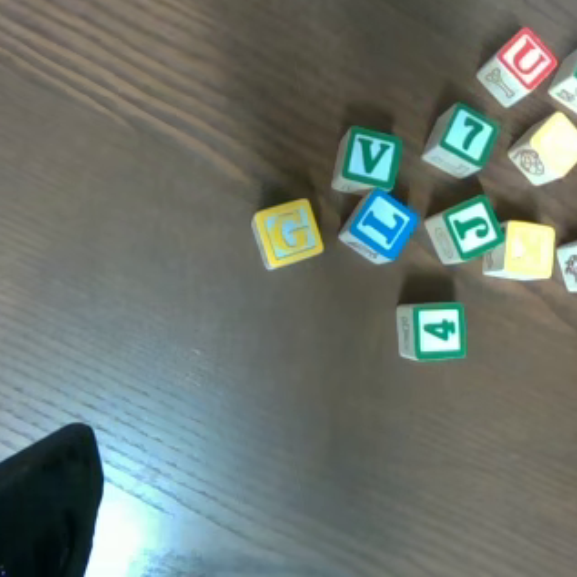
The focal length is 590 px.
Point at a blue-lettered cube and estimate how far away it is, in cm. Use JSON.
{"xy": [381, 222], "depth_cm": 32.3}
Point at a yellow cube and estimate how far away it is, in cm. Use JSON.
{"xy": [552, 148], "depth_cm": 35.0}
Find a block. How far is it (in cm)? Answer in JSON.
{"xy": [523, 64], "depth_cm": 35.2}
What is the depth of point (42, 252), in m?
0.31
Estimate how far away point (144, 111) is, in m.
0.33
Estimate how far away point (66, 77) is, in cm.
32.3
